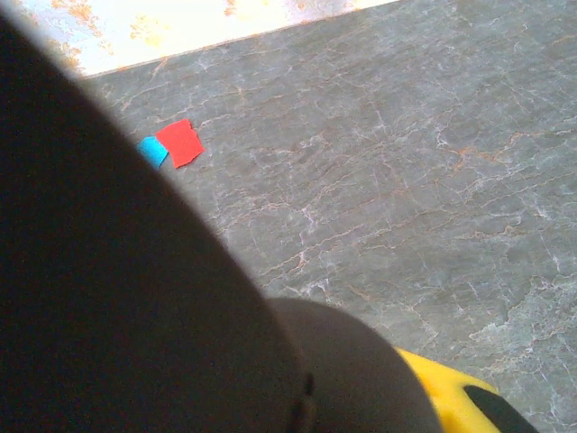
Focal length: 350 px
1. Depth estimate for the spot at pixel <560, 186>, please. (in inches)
~11.1 in
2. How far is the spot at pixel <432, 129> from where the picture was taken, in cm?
~33.9 cm
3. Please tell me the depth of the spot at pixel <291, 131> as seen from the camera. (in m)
~0.380 m
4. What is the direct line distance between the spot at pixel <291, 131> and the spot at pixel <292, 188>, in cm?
~7.5 cm
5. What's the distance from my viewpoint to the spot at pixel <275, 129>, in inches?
~15.2 in
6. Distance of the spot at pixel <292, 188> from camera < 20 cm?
no
